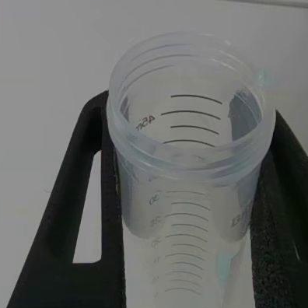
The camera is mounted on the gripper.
closer to viewer the tube near (187,162) vs pixel (275,70): tube near (187,162)
nearest to cam (pixel (237,155)|pixel (122,11)): pixel (237,155)
pixel (70,68) → the tube near (187,162) length (cm): 29.3
